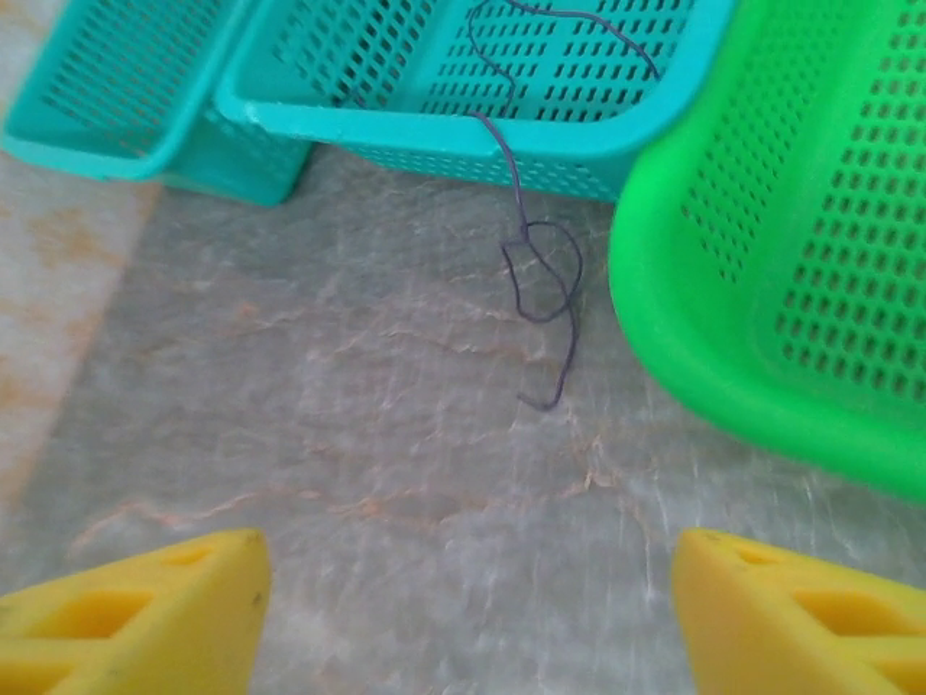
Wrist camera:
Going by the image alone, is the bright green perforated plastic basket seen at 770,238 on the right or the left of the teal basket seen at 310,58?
right
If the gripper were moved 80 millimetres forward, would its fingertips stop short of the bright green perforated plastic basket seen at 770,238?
yes
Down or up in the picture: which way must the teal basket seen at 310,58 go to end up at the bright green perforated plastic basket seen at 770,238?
down
